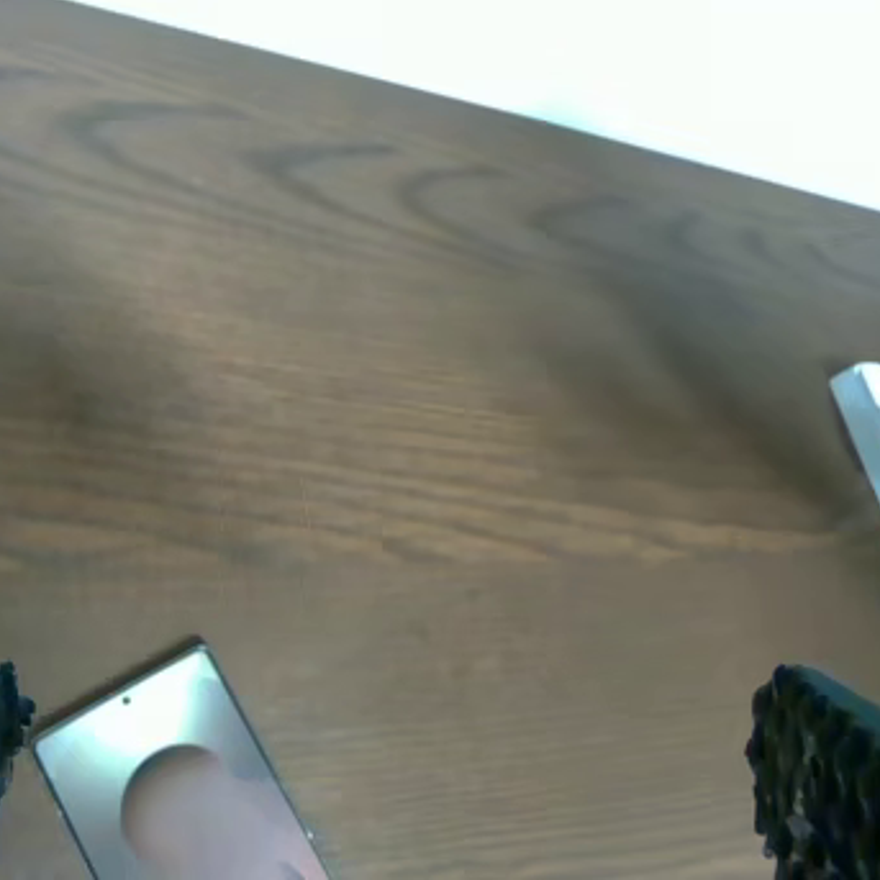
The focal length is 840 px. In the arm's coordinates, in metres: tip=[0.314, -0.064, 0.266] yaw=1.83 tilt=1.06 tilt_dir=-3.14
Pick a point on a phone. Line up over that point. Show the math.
Phone: pixel (173, 804)
Where the gripper would land: (80, 853)
Gap right in the picture ≈ 0.031 m
Gap up in the picture ≈ 0.018 m
Picture right, in the arm's axes = (cos(yaw), sin(yaw)) = (cos(1.83), sin(1.83)) = (-0.256, 0.967)
Picture up, in the arm's axes = (-sin(yaw), cos(yaw)) = (-0.967, -0.256)
Move = gap right × picture right + gap up × picture up = 0.031 × (-0.256, 0.967) + 0.018 × (-0.967, -0.256) = (-0.025, 0.025) m
Target = tip + move = (0.314, -0.064) + (-0.025, 0.025) = (0.289, -0.039) m
Distance to move = √((-0.025)² + 0.025²) = 0.035 m
Lined up before the move (within 0.02 m)? 0.035 ≥ 0.02, so no
